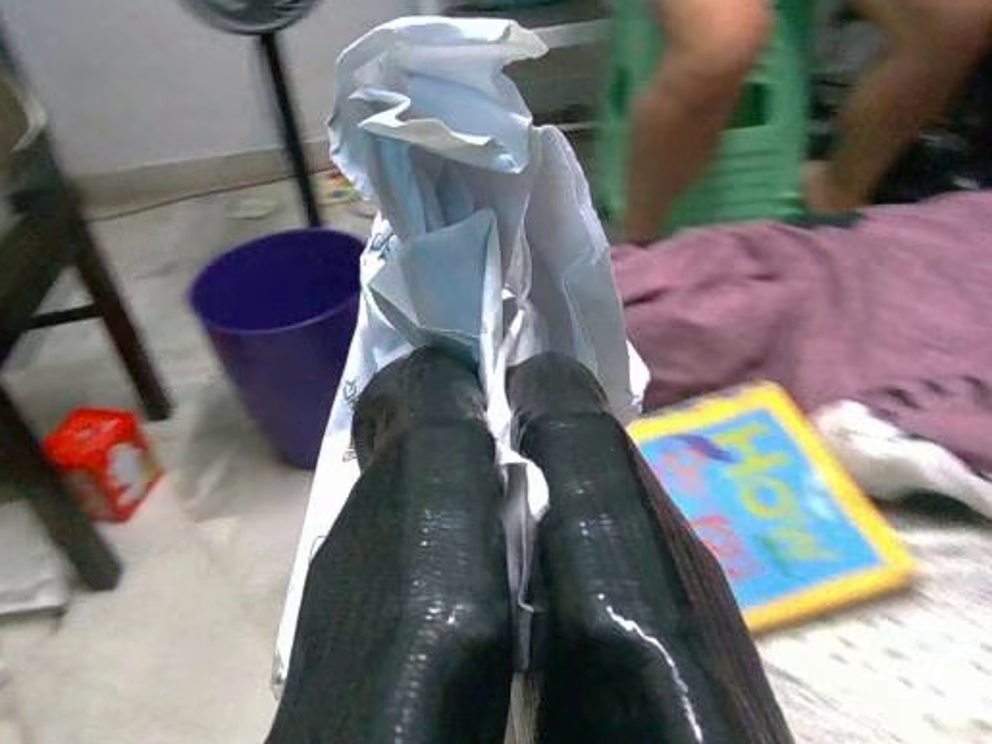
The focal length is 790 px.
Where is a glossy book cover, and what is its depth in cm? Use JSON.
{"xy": [773, 504], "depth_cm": 50.3}
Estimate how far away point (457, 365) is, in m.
0.092
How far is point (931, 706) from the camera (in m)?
0.407
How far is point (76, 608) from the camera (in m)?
1.014
